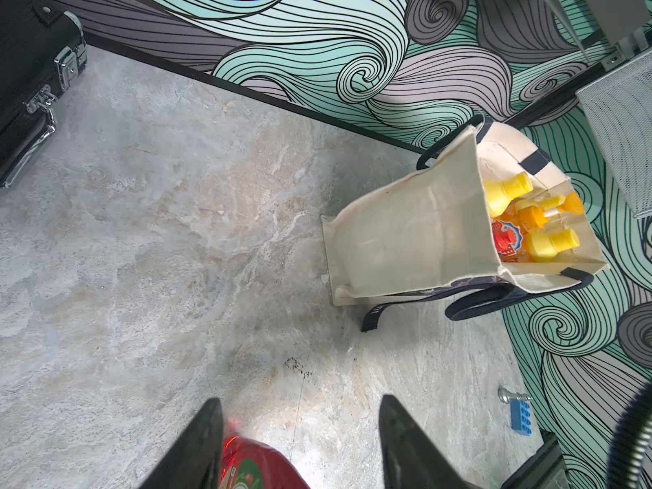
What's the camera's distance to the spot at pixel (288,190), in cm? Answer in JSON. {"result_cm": 46.6}
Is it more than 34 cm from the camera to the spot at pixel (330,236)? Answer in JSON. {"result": true}
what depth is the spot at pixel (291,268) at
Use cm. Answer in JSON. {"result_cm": 42.1}
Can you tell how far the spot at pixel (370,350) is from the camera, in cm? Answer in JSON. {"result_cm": 46.3}
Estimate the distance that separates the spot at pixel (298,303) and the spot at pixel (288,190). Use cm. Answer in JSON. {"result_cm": 18.1}
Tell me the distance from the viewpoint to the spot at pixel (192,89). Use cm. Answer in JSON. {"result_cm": 41.5}
